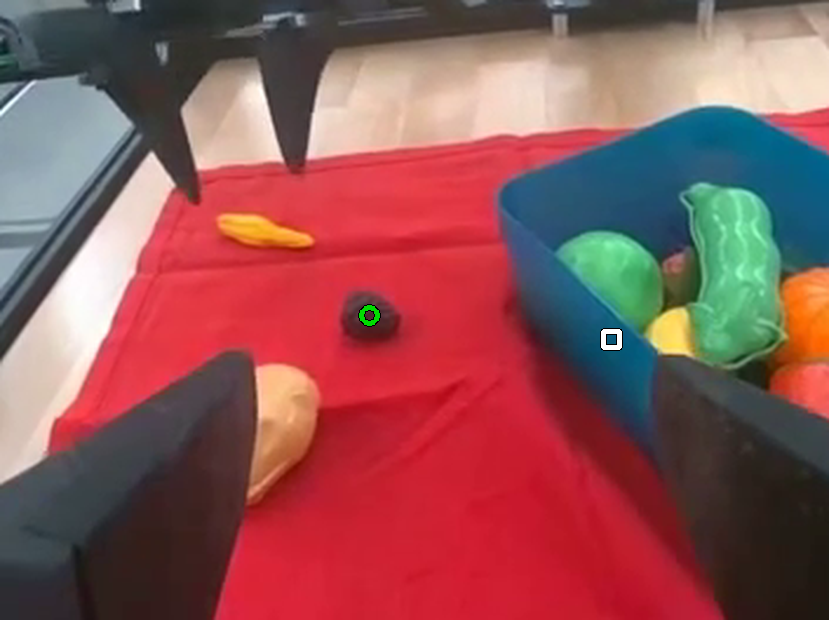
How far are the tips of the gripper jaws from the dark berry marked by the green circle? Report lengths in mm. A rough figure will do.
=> 244 mm
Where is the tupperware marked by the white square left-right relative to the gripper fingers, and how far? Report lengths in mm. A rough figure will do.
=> right by 65 mm
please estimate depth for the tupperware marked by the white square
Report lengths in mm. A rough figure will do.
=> 263 mm
